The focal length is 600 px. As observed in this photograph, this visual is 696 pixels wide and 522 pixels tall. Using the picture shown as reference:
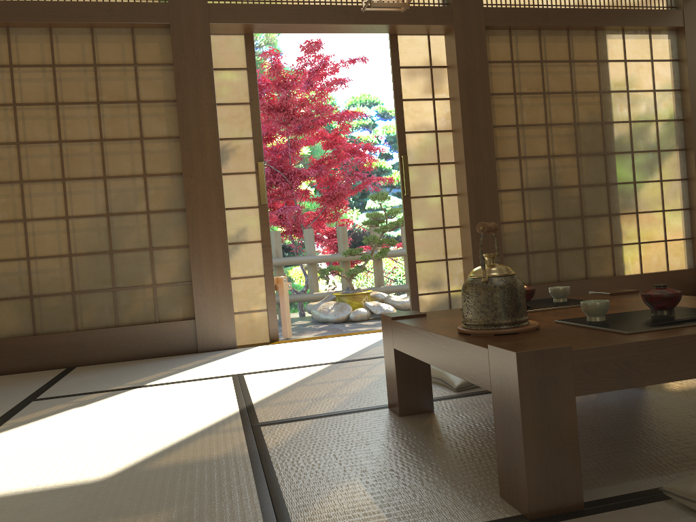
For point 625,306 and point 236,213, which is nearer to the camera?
point 625,306

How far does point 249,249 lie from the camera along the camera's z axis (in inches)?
171

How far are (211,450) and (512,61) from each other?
3933 mm

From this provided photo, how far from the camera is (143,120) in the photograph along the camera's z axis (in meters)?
4.09

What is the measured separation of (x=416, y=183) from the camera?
464cm

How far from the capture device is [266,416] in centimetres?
225

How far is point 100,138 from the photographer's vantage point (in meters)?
4.02

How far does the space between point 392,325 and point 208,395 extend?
1.05 m

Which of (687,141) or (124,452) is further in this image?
(687,141)

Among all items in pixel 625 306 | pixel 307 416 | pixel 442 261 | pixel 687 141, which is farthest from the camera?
pixel 687 141

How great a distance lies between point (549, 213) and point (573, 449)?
3.76 meters

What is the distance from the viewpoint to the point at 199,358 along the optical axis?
379 centimetres

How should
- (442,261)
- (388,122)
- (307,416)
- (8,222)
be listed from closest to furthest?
(307,416)
(8,222)
(442,261)
(388,122)

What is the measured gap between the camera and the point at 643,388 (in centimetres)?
221

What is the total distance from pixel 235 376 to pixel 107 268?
149 centimetres

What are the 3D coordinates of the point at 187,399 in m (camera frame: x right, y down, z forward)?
(-0.70, 0.61, 2.64)

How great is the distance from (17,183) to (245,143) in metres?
1.51

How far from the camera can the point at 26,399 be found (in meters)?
2.95

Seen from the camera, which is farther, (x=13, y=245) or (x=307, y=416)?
(x=13, y=245)

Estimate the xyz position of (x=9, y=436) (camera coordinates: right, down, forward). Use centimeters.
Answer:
(-127, 66, 227)

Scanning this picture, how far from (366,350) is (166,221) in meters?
1.65

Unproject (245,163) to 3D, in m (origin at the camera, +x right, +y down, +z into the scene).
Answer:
(-0.74, -0.70, 4.35)

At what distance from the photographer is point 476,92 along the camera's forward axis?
179 inches
